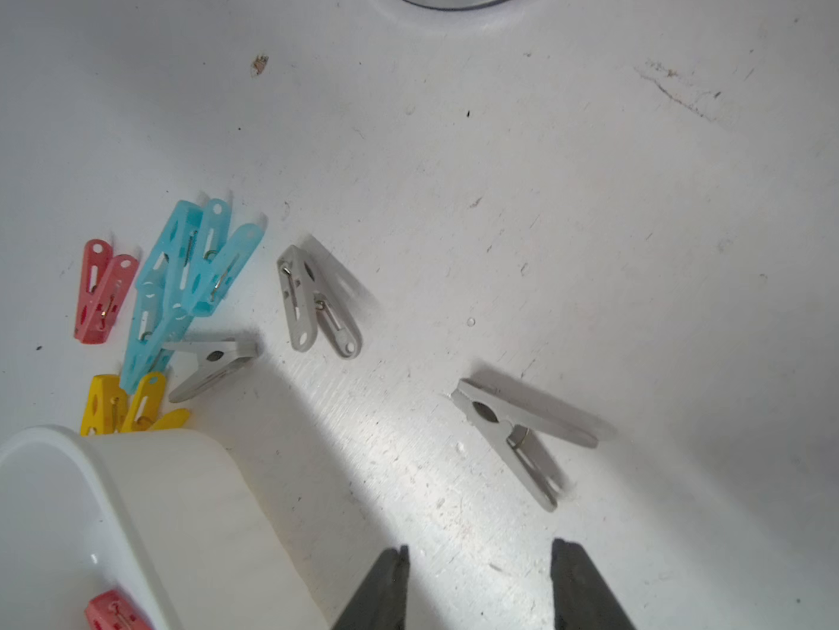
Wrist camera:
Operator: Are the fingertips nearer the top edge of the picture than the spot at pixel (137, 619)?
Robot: Yes
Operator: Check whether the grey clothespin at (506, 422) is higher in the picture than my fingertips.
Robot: Yes
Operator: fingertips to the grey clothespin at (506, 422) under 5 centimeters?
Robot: No
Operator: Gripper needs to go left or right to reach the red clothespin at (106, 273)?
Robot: Left
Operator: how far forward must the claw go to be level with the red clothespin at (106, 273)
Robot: 161 millimeters
